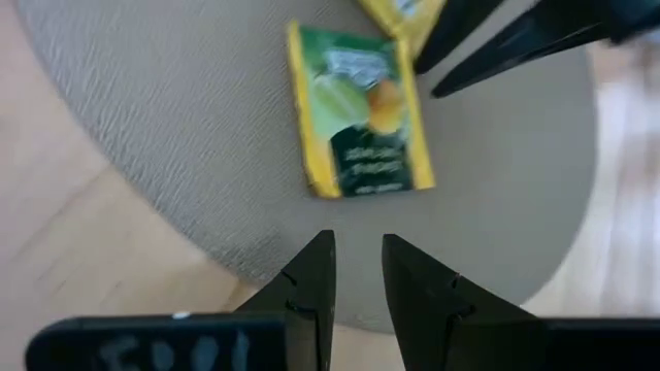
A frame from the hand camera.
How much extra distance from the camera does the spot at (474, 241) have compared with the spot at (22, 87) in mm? 82 millimetres behind.
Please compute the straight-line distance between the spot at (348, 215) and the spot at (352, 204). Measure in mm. The distance is about 5 millimetres.
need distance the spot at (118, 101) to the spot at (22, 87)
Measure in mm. Just about 23 millimetres.
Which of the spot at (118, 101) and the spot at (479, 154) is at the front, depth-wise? The spot at (118, 101), it seems.
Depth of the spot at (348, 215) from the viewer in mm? It's about 141 millimetres away.
